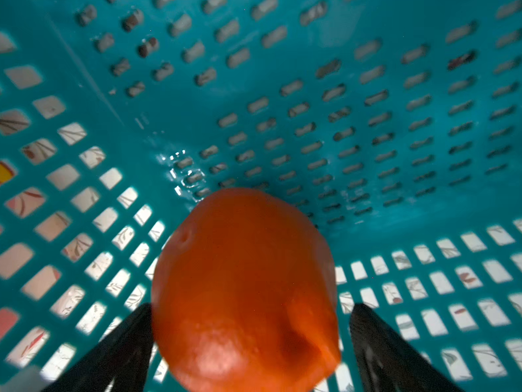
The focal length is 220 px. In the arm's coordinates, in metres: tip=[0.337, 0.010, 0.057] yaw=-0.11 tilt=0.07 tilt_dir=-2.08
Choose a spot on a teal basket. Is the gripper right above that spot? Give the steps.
Teal basket: pixel (395, 98)
Where the gripper would land: (259, 235)
Offset right in the picture ≈ 0.056 m
Offset up in the picture ≈ 0.076 m
Picture right, in the arm's axes = (cos(yaw), sin(yaw)) = (cos(-0.11), sin(-0.11)) = (0.994, -0.110)
Picture up, in the arm's axes = (-sin(yaw), cos(yaw)) = (0.110, 0.994)
Move = offset right · picture right + offset up · picture up = 0.056 · (0.994, -0.110) + 0.076 · (0.110, 0.994) = (0.064, 0.069) m
Goal = tip + move = (0.337, 0.010) + (0.064, 0.069) = (0.401, 0.079) m
Distance to move = √(0.064² + 0.069²) = 0.094 m
Lined up (within 0.02 m)? 0.094 ≥ 0.02, so no
